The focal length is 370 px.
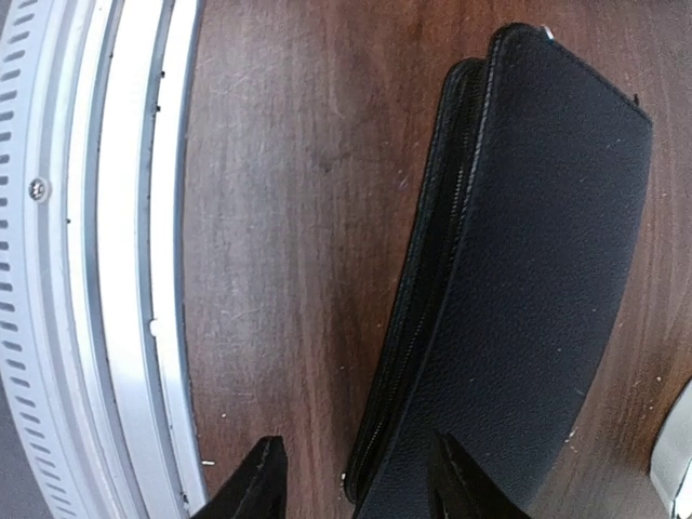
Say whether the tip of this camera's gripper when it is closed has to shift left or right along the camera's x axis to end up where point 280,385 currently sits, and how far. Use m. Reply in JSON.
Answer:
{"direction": "left", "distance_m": 0.032}

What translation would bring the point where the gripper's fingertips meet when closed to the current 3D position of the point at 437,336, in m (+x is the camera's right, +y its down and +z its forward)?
(0.025, -0.030, 0.016)

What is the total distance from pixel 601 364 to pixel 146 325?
23.1 cm

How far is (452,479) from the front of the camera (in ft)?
0.23

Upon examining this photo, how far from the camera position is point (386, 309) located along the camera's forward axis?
149 millimetres

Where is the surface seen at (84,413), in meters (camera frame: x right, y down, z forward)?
(-0.141, 0.082, 0.146)

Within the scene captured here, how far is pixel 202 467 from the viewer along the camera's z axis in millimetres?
155

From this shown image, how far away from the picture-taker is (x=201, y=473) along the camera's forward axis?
0.16 metres

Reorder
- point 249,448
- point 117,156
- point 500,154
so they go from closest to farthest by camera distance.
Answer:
point 500,154, point 117,156, point 249,448

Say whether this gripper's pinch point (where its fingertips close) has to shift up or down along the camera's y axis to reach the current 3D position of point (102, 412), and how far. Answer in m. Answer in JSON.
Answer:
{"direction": "down", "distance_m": 0.025}

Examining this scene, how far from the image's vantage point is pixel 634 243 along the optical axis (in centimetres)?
12.6

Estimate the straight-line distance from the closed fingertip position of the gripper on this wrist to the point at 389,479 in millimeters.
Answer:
40

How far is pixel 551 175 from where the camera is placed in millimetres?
108

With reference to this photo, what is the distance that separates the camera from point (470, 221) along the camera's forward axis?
10.4 cm

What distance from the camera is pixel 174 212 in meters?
0.14

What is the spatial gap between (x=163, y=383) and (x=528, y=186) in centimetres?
17.0

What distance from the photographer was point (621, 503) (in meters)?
0.19

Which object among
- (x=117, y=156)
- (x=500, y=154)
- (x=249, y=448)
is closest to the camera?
(x=500, y=154)

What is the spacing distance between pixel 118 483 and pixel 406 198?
0.22 metres

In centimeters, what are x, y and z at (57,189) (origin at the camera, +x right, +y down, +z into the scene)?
(-13.6, -3.1, 13.0)

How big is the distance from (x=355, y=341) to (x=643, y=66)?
0.22 metres

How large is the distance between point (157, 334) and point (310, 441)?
8.5 cm

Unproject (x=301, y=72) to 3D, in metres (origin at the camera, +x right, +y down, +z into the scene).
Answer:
(-0.020, -0.074, 0.134)

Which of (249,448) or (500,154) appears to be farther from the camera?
(249,448)

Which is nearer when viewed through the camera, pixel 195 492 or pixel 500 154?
pixel 500 154

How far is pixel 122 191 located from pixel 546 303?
0.569ft
